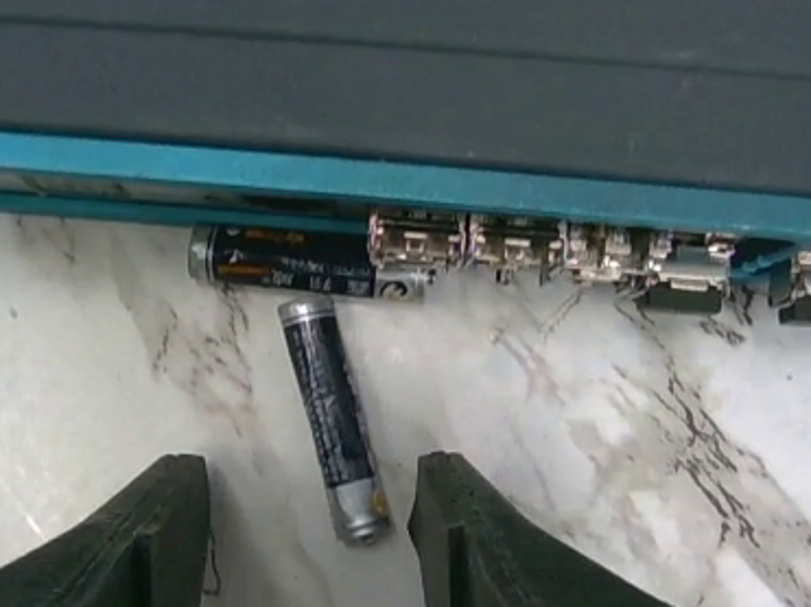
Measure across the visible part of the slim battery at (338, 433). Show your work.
Real size ≈ 4.3 cm
Opposite edges: (304, 300), (367, 543)
Size in the image = sqrt((367 - 304)^2 + (543 - 300)^2) = 251 px
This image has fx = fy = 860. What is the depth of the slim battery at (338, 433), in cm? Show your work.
Distance from the camera = focal length * real size / size in the image = 860 * 4.3 / 251 = 14.7 cm
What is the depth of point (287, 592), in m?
0.154
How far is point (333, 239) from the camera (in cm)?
15.1
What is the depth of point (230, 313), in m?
0.157
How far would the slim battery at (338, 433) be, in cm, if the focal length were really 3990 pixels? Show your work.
Distance from the camera = focal length * real size / size in the image = 3990 * 4.3 / 251 = 68.4 cm
